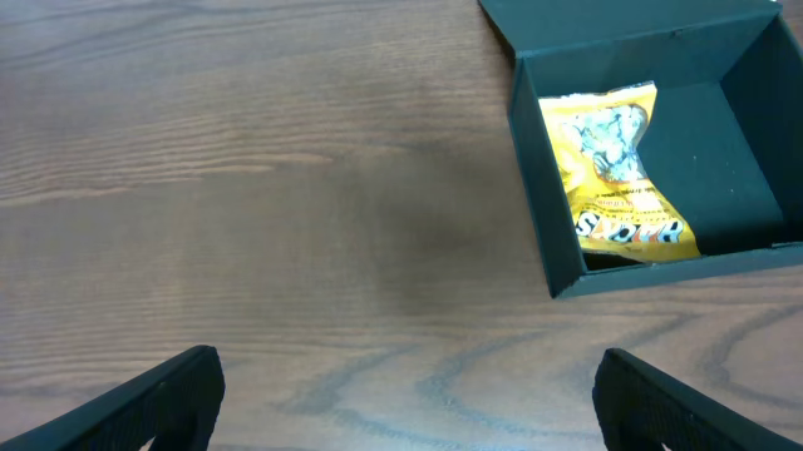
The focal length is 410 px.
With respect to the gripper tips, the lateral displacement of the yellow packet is 7 in right.
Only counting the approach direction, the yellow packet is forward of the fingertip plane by 8 in.
